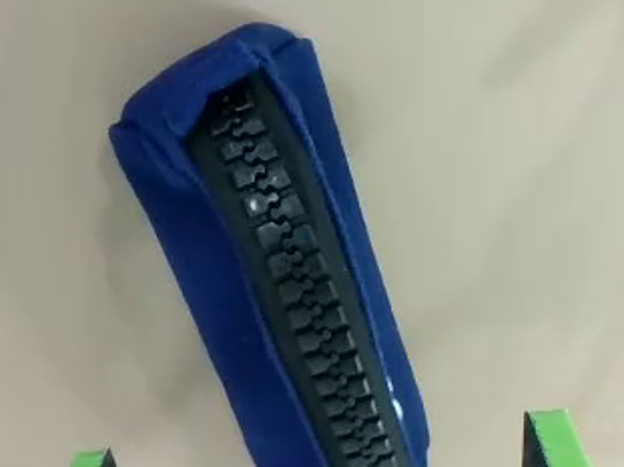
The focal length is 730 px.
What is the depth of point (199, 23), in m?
0.244
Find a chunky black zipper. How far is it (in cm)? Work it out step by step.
Location: (247, 151)
Edges: (279, 355), (363, 317)
Span in pixels = √((363 − 279)² + (355 − 317)²) = 92 px
Physical span ≈ 2.4 cm
Distance = focal length × physical span / span in pixels = 730 × 2.4 / 92 = 19.0 cm
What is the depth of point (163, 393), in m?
0.303
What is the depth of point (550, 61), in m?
0.274
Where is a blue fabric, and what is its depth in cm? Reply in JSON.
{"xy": [179, 235], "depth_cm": 25.3}
